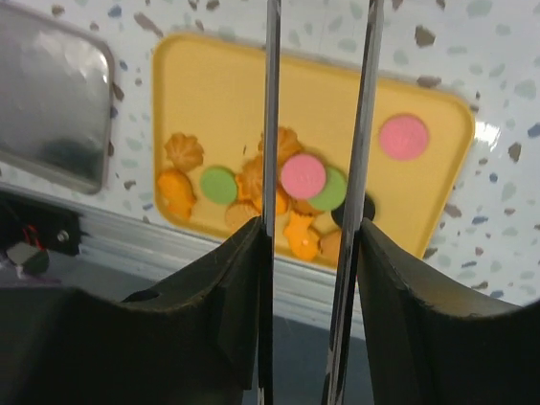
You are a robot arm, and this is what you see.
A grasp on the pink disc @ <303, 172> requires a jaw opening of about 4.4cm.
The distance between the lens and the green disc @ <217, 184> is 40.8cm.
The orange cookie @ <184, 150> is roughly 3.6cm across.
